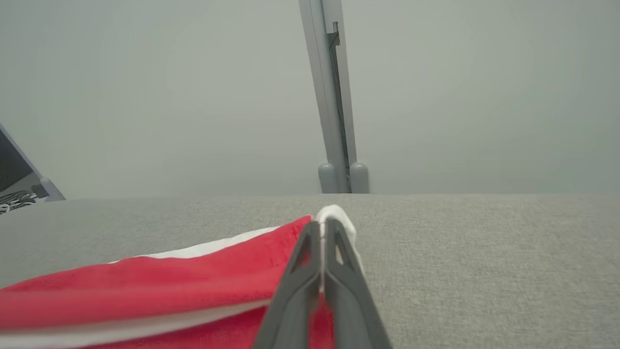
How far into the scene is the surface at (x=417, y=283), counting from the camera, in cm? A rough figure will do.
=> 19 centimetres.
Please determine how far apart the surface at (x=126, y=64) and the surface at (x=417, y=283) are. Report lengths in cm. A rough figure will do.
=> 73 centimetres.
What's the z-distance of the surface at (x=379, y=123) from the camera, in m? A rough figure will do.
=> 0.57 metres.
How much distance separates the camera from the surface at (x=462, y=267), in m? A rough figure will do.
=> 0.19 metres.
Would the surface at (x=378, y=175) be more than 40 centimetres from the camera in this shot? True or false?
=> True.
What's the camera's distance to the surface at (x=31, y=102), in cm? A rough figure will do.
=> 78 centimetres.
